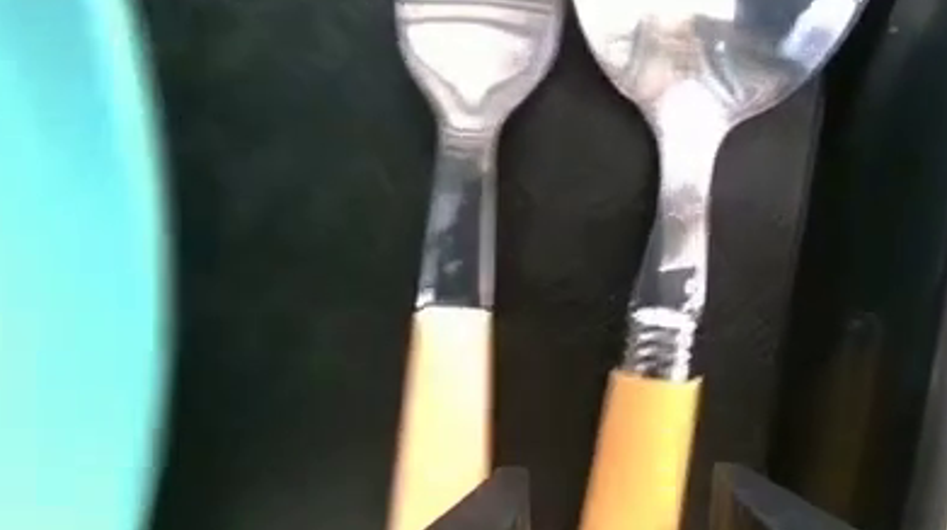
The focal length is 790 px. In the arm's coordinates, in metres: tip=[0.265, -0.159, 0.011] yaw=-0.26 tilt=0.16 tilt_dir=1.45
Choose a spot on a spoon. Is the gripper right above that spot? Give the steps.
Spoon: pixel (698, 71)
Spot straight below the gripper: (624, 479)
Error right in the picture ≈ 0.010 m
Error up in the picture ≈ 0.059 m
Picture right, in the arm's axes = (cos(yaw), sin(yaw)) = (cos(-0.26), sin(-0.26)) = (0.966, -0.257)
Picture up, in the arm's axes = (-sin(yaw), cos(yaw)) = (0.257, 0.966)
Move = error right × picture right + error up × picture up = 0.010 × (0.966, -0.257) + 0.059 × (0.257, 0.966) = (0.025, 0.054) m
Target = tip + move = (0.265, -0.159) + (0.025, 0.054) = (0.290, -0.105) m
Distance to move = √(0.025² + 0.054²) = 0.060 m
Lined up (within 0.02 m)? 0.060 ≥ 0.02, so no
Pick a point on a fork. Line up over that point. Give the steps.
Fork: pixel (456, 216)
Spot straight below the gripper: (624, 479)
Error right in the picture ≈ -0.025 m
Error up in the picture ≈ 0.038 m
Picture right, in the arm's axes = (cos(yaw), sin(yaw)) = (cos(-0.26), sin(-0.26)) = (0.966, -0.257)
Picture up, in the arm's axes = (-sin(yaw), cos(yaw)) = (0.257, 0.966)
Move = error right × picture right + error up × picture up = -0.025 × (0.966, -0.257) + 0.038 × (0.257, 0.966) = (-0.014, 0.043) m
Target = tip + move = (0.265, -0.159) + (-0.014, 0.043) = (0.251, -0.116) m
Distance to move = √((-0.014)² + 0.043²) = 0.045 m
Lined up already (within 0.02 m)? 0.045 ≥ 0.02, so no
